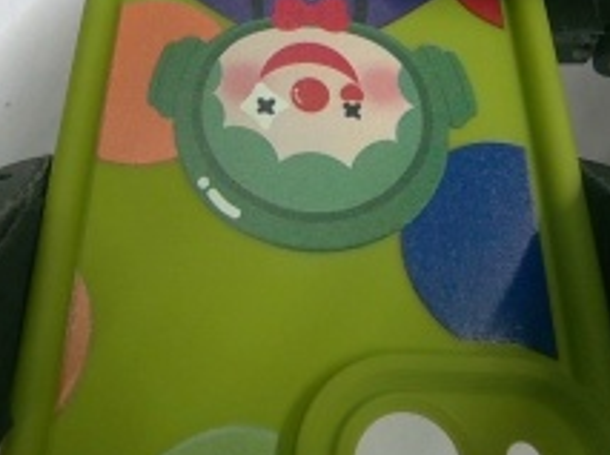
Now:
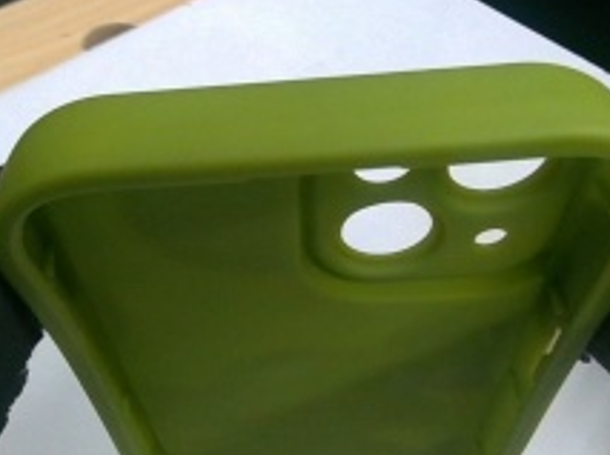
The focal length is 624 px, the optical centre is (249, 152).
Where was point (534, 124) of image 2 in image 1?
moved
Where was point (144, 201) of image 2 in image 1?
moved
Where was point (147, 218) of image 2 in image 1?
moved
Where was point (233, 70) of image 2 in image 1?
out of view
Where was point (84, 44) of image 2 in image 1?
out of view
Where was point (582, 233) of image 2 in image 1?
on the gripper
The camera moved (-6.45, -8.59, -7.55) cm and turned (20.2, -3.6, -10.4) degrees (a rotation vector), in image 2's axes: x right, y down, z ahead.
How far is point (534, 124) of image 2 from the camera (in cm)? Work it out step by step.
Match in image 1: it moved, so can't triangulate
Depth ~ 6.2 cm
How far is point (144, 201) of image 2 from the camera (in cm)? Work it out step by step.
Match in image 1: it moved, so can't triangulate
Depth ~ 7.4 cm
